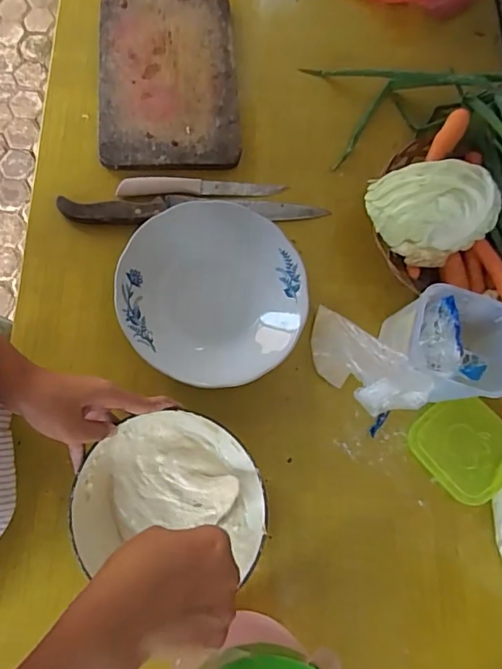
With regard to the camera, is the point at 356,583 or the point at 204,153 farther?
the point at 204,153

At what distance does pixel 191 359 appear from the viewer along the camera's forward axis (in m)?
0.511

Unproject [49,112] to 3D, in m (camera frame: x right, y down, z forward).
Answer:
(-0.258, -0.280, 0.580)

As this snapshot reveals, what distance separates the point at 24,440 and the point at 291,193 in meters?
0.406

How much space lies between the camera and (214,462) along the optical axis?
49.6 cm

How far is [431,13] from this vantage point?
706 mm

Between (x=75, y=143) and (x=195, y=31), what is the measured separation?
208 millimetres

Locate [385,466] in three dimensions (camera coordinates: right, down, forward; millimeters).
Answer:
(125, 129, 559)

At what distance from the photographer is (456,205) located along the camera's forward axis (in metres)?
0.537

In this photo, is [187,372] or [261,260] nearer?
[187,372]

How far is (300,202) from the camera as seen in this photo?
1.992 ft

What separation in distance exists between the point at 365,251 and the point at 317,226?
0.201 ft

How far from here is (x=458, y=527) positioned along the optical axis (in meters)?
0.560

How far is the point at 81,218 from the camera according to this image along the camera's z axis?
1.746 ft

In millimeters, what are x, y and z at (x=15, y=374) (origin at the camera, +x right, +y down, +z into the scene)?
(-202, 30, 396)

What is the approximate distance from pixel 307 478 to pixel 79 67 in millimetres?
562

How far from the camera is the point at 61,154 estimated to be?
0.570m

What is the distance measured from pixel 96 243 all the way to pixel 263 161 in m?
0.228

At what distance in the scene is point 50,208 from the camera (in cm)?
54.4

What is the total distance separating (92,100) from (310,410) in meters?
0.450
